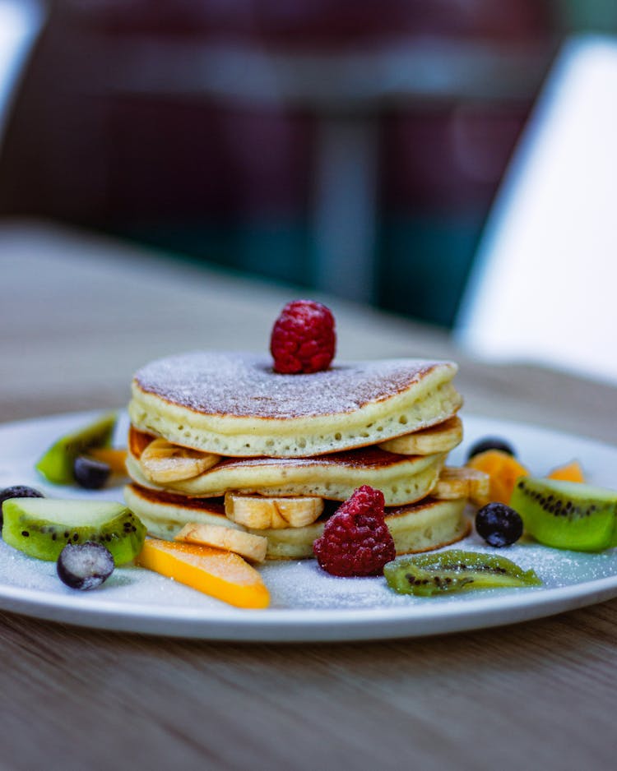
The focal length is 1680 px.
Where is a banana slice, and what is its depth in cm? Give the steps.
Pixel: (271, 510)
Endpoints: (224, 510), (321, 512)
Size in pixels = √((321 − 224)² + (512 − 510)²) = 97 px
Real size ≈ 2.7 cm
Distance from the camera = focal length × real size / size in pixels = 1680 × 2.7 / 97 = 46.8 cm
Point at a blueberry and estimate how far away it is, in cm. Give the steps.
Pixel: (85, 565)
Endpoints: (56, 569), (113, 560)
Size in pixels = √((113 − 56)² + (569 − 560)²) = 58 px
Real size ≈ 1.5 cm
Distance from the camera = focal length × real size / size in pixels = 1680 × 1.5 / 58 = 43.4 cm
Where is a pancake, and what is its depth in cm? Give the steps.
Pixel: (299, 541)
Endpoints: (127, 504), (467, 531)
Size in pixels = √((467 − 127)² + (531 − 504)²) = 341 px
Real size ≈ 10.2 cm
Distance from the camera = focal length × real size / size in pixels = 1680 × 10.2 / 341 = 50.3 cm
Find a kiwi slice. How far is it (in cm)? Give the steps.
Pixel: (454, 574)
Endpoints: (383, 574), (533, 572)
Size in pixels = √((533 − 383)² + (574 − 572)²) = 150 px
Real size ≈ 4.0 cm
Distance from the camera = focal length × real size / size in pixels = 1680 × 4.0 / 150 = 44.8 cm
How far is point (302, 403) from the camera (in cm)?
49.1
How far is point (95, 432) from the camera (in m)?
0.59
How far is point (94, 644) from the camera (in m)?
0.42
